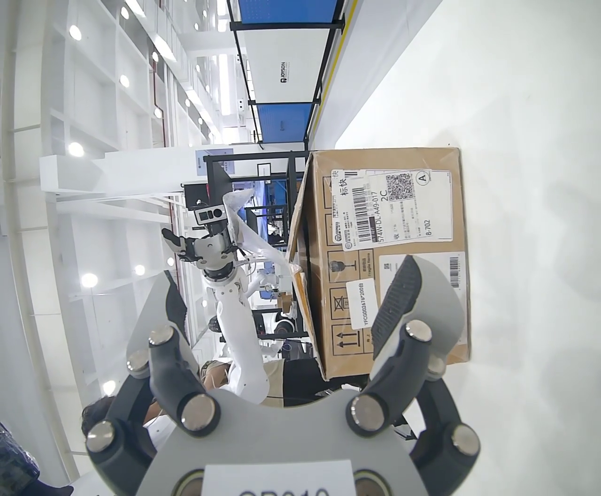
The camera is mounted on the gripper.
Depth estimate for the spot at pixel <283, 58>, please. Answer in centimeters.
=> 262.1 centimeters
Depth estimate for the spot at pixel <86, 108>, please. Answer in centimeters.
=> 363.8 centimeters
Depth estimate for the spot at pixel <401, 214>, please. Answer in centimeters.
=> 23.5 centimeters
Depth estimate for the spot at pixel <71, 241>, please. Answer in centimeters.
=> 341.8 centimeters
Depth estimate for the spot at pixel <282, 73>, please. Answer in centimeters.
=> 288.9 centimeters
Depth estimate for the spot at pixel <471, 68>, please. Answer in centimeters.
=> 21.0 centimeters
